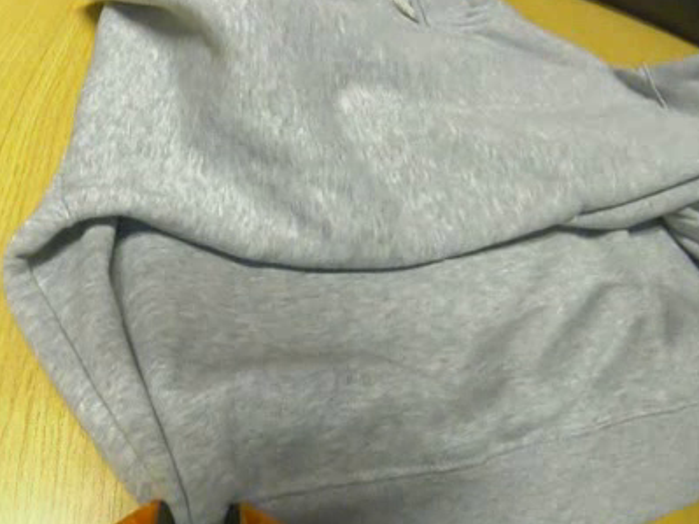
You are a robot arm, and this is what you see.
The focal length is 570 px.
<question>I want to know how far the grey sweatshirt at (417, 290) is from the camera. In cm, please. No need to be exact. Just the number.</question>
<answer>22</answer>
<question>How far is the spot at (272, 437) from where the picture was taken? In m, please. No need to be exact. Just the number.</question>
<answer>0.16</answer>
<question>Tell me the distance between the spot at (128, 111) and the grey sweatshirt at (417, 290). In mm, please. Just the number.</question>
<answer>144</answer>
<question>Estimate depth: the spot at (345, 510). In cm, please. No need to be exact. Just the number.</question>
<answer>15</answer>
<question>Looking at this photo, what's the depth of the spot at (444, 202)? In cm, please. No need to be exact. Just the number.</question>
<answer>23</answer>
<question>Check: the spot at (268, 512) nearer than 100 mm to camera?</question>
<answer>Nope.</answer>
